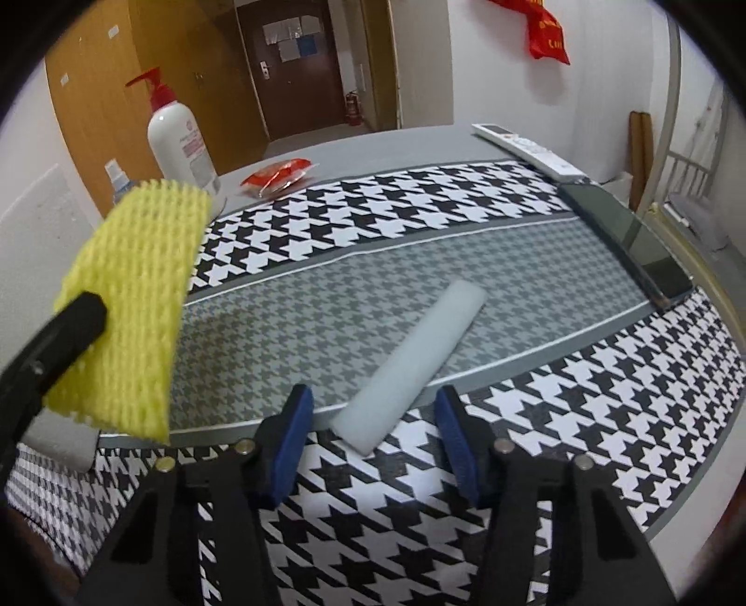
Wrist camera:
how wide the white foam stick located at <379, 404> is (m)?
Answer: 0.022 meters
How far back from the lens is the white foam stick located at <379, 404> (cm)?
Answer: 12.1 centimeters
